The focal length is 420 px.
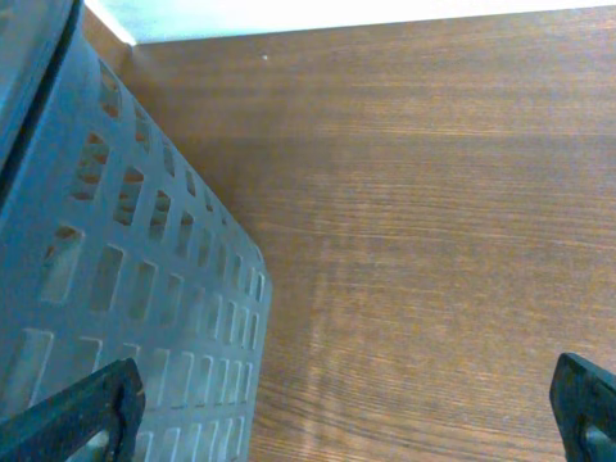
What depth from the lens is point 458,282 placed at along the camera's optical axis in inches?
13.03

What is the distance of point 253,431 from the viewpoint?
0.346 meters

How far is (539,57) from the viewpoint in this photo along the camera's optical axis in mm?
379

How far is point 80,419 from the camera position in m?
0.078

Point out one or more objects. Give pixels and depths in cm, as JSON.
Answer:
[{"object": "grey perforated basket", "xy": [94, 258], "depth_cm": 16.1}]

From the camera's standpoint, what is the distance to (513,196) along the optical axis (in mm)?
340

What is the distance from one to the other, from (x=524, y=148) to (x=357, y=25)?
0.243 meters

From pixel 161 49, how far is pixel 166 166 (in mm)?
434

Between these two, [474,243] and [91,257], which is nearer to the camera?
[91,257]

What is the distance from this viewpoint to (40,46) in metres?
0.122

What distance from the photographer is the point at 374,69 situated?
0.441 m

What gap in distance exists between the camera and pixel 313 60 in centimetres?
47.5

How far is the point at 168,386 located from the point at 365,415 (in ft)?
0.552

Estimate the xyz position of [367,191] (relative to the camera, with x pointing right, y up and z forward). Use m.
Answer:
(0.057, 0.037, 0.391)

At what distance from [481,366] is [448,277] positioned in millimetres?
73

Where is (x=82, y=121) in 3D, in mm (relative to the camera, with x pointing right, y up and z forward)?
(-76, 37, 150)

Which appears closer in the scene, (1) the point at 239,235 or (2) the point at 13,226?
(2) the point at 13,226

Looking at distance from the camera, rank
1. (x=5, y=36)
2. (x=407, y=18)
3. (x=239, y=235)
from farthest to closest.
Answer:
(x=407, y=18) → (x=239, y=235) → (x=5, y=36)
